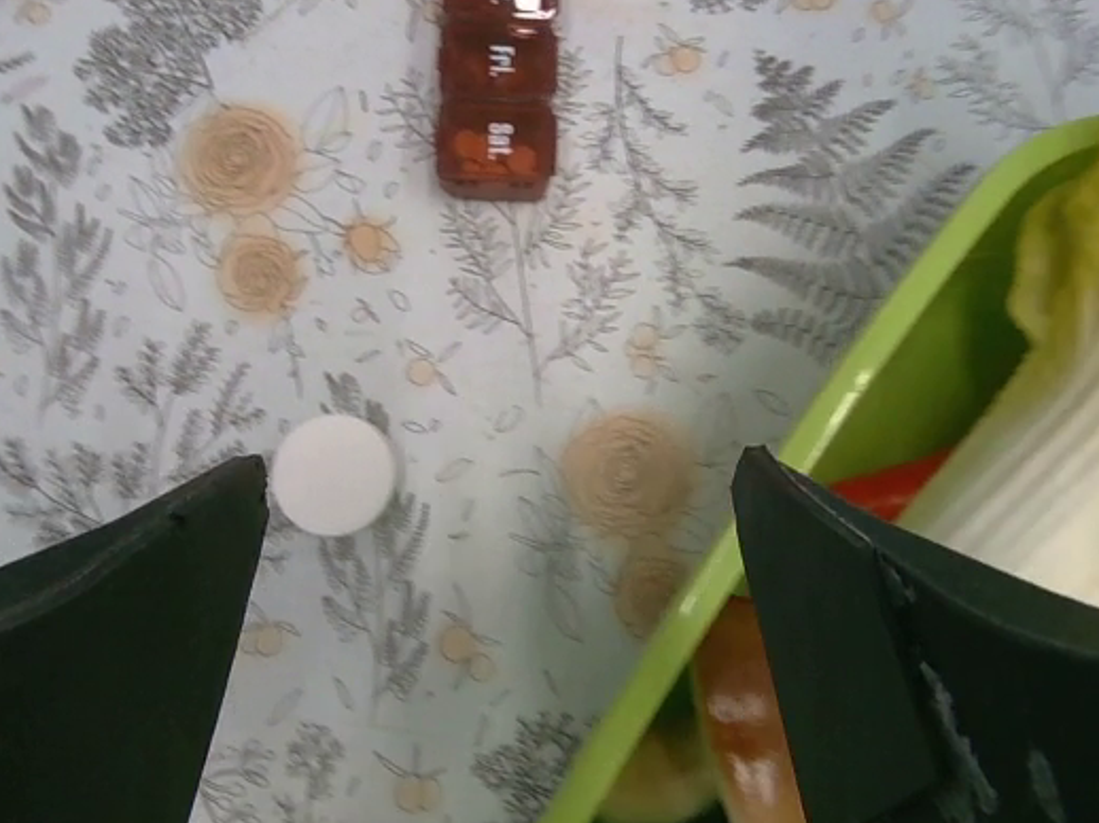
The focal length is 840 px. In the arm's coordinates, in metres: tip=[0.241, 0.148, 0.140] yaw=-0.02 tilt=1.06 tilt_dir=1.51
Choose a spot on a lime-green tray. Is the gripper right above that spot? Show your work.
Lime-green tray: pixel (938, 348)
Where the gripper would land: (480, 496)
Gap right in the image: about 0.154 m
Gap up in the image: about 0.049 m
Image right, in the arm's axes = (cos(yaw), sin(yaw)) = (cos(-0.02), sin(-0.02)) = (1.000, -0.020)
Image up, in the arm's axes = (-sin(yaw), cos(yaw)) = (0.020, 1.000)
Move = gap right * image right + gap up * image up = 0.154 * (1.000, -0.020) + 0.049 * (0.020, 1.000) = (0.155, 0.046) m
New position = tip + move = (0.241, 0.148) + (0.155, 0.046) = (0.396, 0.194) m
Length of the move = sqrt(0.155^2 + 0.046^2) = 0.162 m
Lined up (within 0.02 m)? 0.162 >= 0.02, so no
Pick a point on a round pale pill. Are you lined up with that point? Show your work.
Round pale pill: pixel (334, 469)
Where the gripper would land: (480, 496)
Gap right in the image: about -0.046 m
Gap up in the image: about 0.008 m
Image right, in the arm's axes = (cos(yaw), sin(yaw)) = (cos(-0.02), sin(-0.02)) = (1.000, -0.020)
Image up, in the arm's axes = (-sin(yaw), cos(yaw)) = (0.020, 1.000)
Move = gap right * image right + gap up * image up = -0.046 * (1.000, -0.020) + 0.008 * (0.020, 1.000) = (-0.046, 0.009) m
New position = tip + move = (0.241, 0.148) + (-0.046, 0.009) = (0.195, 0.157) m
Length of the move = sqrt((-0.046)^2 + 0.009^2) = 0.047 m
Lined up (within 0.02 m)? 0.047 >= 0.02, so no
